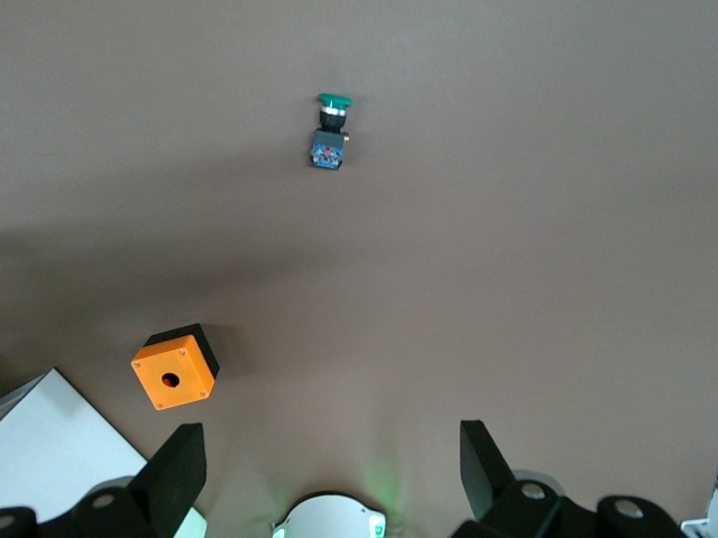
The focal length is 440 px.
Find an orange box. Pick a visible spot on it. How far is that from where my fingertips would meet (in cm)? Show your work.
Where the fingertips would meet: pixel (332, 428), depth ≈ 16.4 cm
Orange box: pixel (175, 367), depth ≈ 53.4 cm
Ahead = object depth − fingertip depth = 53.4 − 16.4 = 37.0 cm
Right of the fingertips ≈ -21.9 cm
Down from the fingertips ≈ 6.0 cm
Straight-line distance = √(ahead² + right² + down²) = √(37.0² + (-21.9)² + 6.0²) = 43.4 cm
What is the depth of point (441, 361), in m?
0.633
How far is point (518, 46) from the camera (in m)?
0.485
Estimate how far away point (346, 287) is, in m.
0.580
